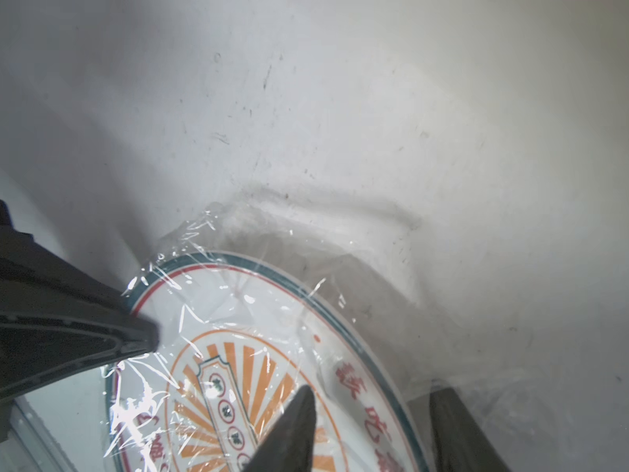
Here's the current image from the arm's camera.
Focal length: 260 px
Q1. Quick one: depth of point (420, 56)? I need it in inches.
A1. 3.5 inches

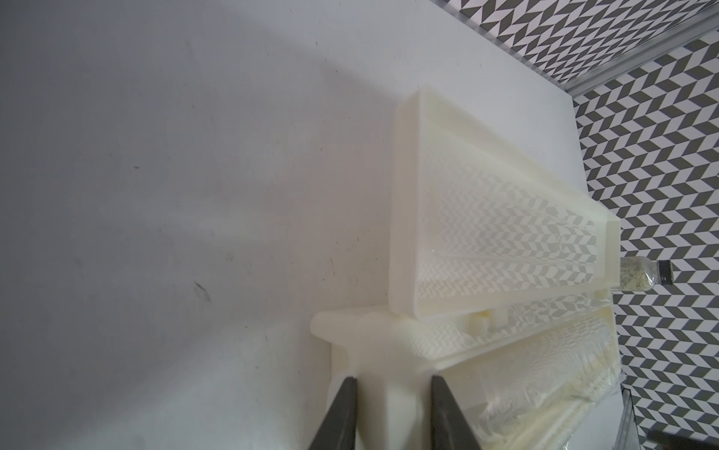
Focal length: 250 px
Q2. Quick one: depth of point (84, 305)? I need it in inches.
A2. 3.9 inches

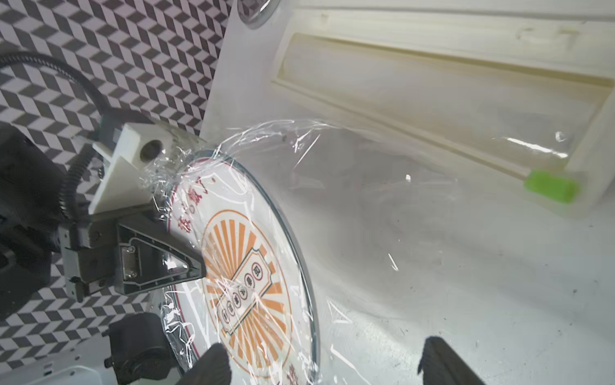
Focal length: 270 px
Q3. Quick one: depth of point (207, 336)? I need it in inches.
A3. 9.0 inches

